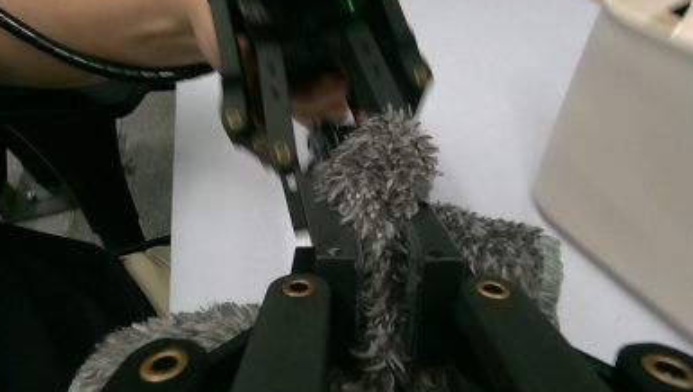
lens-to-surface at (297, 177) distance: 14.3 centimeters.
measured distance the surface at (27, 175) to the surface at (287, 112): 165.0 centimeters.
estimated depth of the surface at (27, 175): 135.5 centimeters.
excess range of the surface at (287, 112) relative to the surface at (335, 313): 6.9 centimeters.
